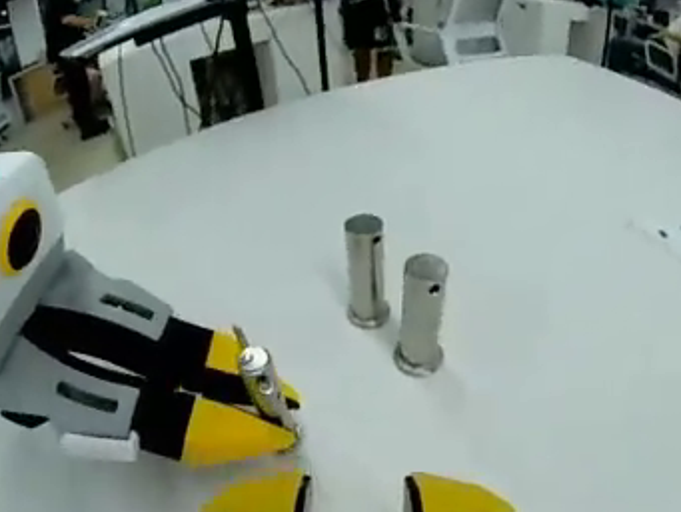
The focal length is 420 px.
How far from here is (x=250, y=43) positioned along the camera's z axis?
2.384ft

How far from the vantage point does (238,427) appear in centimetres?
15.0

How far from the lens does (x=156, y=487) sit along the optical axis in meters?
0.167

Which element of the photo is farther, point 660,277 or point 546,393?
point 660,277

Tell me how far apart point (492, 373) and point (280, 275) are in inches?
5.86

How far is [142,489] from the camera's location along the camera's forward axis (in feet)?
0.543

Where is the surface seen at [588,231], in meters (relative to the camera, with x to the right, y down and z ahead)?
(0.196, -0.023, 0.294)

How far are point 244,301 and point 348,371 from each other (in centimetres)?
8.7

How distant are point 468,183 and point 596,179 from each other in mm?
139

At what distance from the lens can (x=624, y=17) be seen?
280.4cm

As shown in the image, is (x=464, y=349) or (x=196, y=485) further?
(x=464, y=349)

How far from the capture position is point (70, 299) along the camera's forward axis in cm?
15.5

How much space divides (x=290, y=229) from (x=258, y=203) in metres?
0.053

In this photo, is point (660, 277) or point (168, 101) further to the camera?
point (168, 101)

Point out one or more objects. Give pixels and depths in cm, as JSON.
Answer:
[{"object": "held pin", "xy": [258, 379], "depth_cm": 14.6}]

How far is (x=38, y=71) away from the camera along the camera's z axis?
3301 mm

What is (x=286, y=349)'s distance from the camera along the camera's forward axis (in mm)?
231

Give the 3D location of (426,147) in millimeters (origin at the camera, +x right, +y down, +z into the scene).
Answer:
(88, -113, 419)
